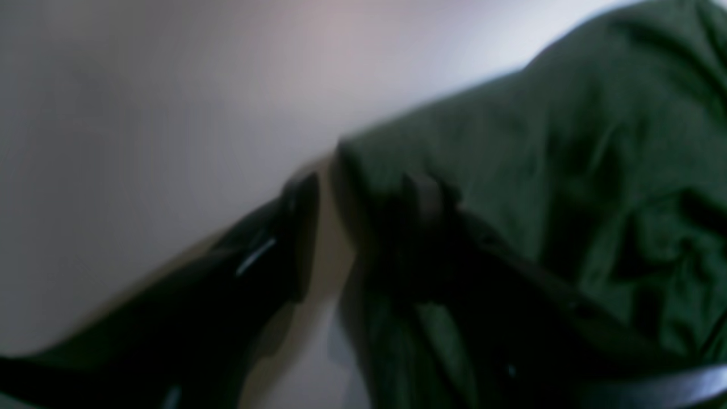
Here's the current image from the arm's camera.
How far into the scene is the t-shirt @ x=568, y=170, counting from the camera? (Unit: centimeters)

Around 14.8 cm

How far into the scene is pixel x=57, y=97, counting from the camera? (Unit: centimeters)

Around 10.9 cm

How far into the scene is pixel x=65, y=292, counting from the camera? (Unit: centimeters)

Around 10.5 cm

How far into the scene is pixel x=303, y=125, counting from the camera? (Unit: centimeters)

Around 13.1 cm

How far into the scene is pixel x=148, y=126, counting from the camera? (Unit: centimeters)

Around 11.6 cm

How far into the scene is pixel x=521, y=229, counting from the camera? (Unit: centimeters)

Around 14.1 cm

